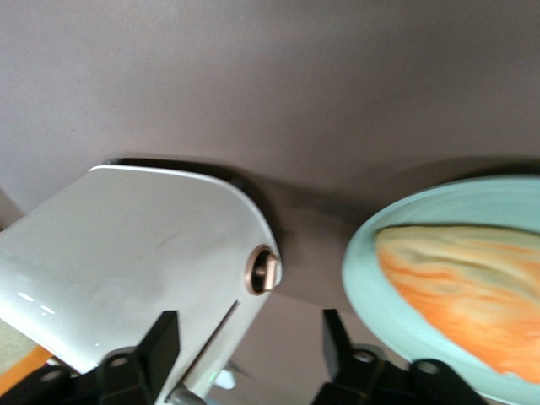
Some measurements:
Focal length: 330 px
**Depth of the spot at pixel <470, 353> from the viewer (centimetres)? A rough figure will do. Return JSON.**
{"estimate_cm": 20}

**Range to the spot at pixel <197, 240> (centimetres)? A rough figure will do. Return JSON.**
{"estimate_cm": 22}

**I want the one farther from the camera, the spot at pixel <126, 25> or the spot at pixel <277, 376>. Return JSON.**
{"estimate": "spot at pixel <277, 376>"}

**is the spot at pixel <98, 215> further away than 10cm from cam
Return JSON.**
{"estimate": true}

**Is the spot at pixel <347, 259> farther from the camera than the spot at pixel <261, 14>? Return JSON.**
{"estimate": true}

